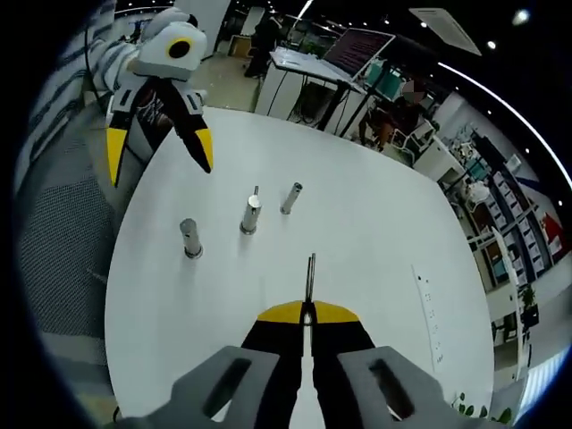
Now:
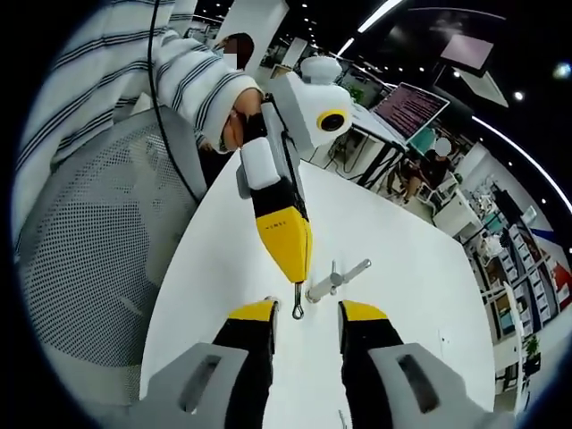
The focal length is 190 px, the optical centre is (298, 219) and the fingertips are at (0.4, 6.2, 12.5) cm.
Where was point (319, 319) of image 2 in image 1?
[255, 250]
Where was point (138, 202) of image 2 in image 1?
[96, 175]
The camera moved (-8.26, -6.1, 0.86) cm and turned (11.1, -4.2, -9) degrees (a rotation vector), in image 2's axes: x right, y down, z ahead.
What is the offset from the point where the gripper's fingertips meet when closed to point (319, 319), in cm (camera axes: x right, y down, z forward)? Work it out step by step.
Match in image 1: (255, 250)
Lens distortion: too large to triangulate
Estimated depth ≈ 24.5 cm
Right of the camera ≈ 3.0 cm
Down from the camera ≈ 14.4 cm
From the fingertips = (right, down, depth) - fingertips = (3.0, 14.4, 24.5) - (0.4, 6.2, 12.5) = (2.6, 8.2, 12.0) cm
Between the fingers? no
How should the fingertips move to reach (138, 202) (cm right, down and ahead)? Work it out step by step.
Match in image 1: (96, 175)
Lens distortion: too large to triangulate
Estimated depth ≈ 18.0 cm
Right of the camera ≈ -20.6 cm
Down from the camera ≈ -2.2 cm
From the fingertips = (right, down, depth) - fingertips = (-20.6, -2.2, 18.0) - (0.4, 6.2, 12.5) = (-21.0, -8.4, 5.5) cm
Between the fingers? no
